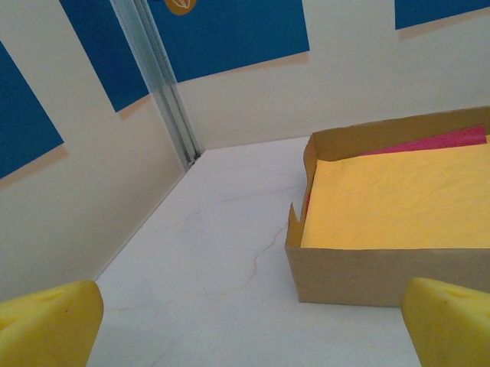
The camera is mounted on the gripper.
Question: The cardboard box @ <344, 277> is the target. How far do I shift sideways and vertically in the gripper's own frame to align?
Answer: 6.6 centimetres to the right; 7.5 centimetres down

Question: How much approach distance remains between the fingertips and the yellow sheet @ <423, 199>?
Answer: ~17.7 centimetres

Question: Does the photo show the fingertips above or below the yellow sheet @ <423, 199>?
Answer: Below

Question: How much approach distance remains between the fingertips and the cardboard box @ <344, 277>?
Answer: ~8.8 centimetres

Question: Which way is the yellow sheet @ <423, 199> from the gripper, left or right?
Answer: Right

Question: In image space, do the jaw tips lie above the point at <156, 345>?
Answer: Yes

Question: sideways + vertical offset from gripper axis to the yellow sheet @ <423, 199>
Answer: 16.3 centimetres to the right; 6.3 centimetres down

